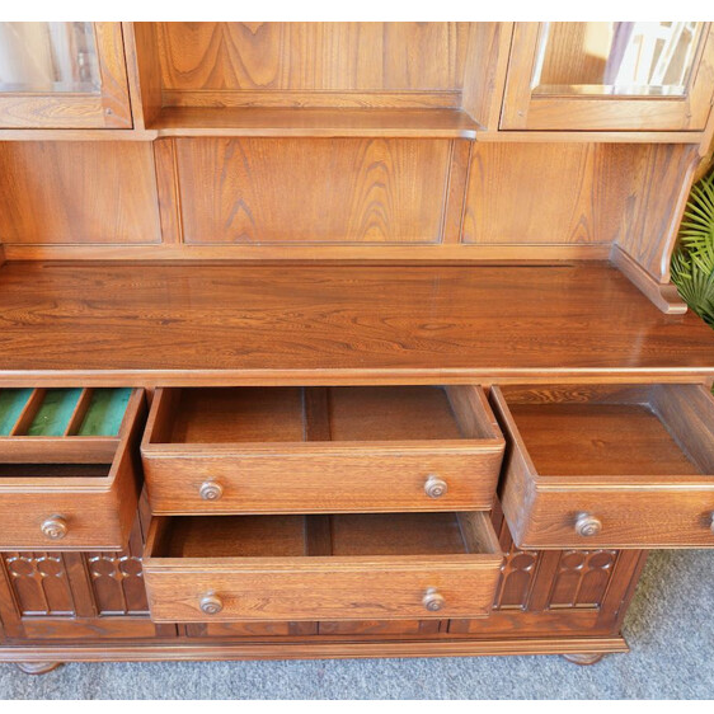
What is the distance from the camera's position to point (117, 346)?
1222 millimetres

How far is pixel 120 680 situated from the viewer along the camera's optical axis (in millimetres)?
1453

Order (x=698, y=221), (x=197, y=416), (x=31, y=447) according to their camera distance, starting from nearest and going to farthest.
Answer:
(x=31, y=447) < (x=197, y=416) < (x=698, y=221)

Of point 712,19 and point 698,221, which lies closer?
point 712,19

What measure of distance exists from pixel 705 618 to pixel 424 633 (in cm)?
72

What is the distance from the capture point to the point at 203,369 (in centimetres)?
117

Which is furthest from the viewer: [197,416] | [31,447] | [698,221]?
[698,221]

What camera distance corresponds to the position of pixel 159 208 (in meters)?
1.48

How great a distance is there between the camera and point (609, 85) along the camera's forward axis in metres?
1.25

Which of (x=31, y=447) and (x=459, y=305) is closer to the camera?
(x=31, y=447)

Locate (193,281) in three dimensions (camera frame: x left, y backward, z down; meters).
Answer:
(0.35, -1.46, -0.16)

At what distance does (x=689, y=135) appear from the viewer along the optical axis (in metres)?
1.29

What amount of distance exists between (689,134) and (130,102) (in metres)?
0.99

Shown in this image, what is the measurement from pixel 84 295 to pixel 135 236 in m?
0.20

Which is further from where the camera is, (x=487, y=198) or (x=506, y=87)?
(x=487, y=198)

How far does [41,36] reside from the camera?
111 cm

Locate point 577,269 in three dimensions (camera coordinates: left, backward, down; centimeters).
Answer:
(-49, -158, -19)

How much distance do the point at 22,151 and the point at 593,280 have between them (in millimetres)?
1237

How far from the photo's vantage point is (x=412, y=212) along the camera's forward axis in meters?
1.54

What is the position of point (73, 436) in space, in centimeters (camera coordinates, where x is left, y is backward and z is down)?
(48, -114, 13)

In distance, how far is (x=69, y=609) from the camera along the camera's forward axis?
140cm

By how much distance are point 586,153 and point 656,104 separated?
244 millimetres

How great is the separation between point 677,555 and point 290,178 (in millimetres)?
1407
